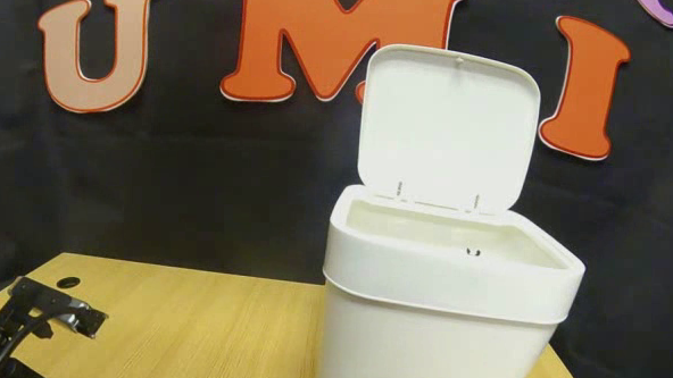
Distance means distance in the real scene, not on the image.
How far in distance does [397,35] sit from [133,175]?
20.26 inches

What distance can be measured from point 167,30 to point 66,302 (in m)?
0.50

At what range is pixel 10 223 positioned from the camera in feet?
1.90

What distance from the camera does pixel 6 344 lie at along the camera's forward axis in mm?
114

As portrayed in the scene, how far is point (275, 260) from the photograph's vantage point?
651 millimetres

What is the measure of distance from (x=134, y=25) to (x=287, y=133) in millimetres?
338

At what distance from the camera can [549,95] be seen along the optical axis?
48.3 cm

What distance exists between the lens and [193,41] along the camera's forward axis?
19.48 inches

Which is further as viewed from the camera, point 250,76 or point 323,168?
point 323,168

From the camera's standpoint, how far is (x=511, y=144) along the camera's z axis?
0.34 metres

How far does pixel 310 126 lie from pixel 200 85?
186 millimetres

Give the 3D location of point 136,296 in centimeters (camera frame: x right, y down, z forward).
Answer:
(-34.1, 19.4, 53.1)

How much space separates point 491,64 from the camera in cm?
32.4

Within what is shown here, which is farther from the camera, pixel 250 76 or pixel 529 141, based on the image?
pixel 250 76

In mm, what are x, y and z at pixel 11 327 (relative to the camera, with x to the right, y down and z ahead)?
(-180, 73, 129)

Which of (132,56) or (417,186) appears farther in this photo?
(132,56)

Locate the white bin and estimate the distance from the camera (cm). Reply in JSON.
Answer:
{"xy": [435, 325], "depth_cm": 20.7}

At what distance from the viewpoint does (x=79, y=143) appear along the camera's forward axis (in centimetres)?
58.0
